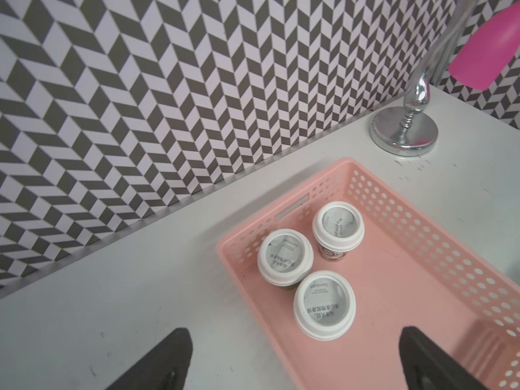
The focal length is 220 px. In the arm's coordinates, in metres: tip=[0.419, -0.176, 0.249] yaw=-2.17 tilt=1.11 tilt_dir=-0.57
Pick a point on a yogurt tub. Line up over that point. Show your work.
Yogurt tub: at (338, 220)
Spot straight below the gripper: (290, 359)
Gap right in the image ~ 0.074 m
Gap up in the image ~ 0.158 m
Image right, in the arm's axes = (cos(yaw), sin(yaw)) = (cos(-2.17), sin(-2.17)) = (-0.564, -0.826)
Image up, in the arm's axes = (-sin(yaw), cos(yaw)) = (0.826, -0.564)
Move = gap right * image right + gap up * image up = 0.074 * (-0.564, -0.826) + 0.158 * (0.826, -0.564) = (0.089, -0.150) m
Goal = tip + move = (0.419, -0.176) + (0.089, -0.150) = (0.508, -0.326) m
Length of the move = sqrt(0.089**2 + (-0.150)**2) = 0.174 m
Lined up to begin with (within 0.02 m)? 0.174 >= 0.02, so no
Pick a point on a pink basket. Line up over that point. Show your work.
Pink basket: at (422, 283)
Spot straight below the gripper: (290, 359)
Gap right in the image ~ 0.201 m
Gap up in the image ~ 0.095 m
Image right, in the arm's axes = (cos(yaw), sin(yaw)) = (cos(-2.17), sin(-2.17)) = (-0.564, -0.826)
Image up, in the arm's axes = (-sin(yaw), cos(yaw)) = (0.826, -0.564)
Move = gap right * image right + gap up * image up = 0.201 * (-0.564, -0.826) + 0.095 * (0.826, -0.564) = (-0.035, -0.220) m
Goal = tip + move = (0.419, -0.176) + (-0.035, -0.220) = (0.384, -0.396) m
Length of the move = sqrt((-0.035)**2 + (-0.220)**2) = 0.223 m
Lined up to begin with (within 0.02 m)? 0.223 >= 0.02, so no
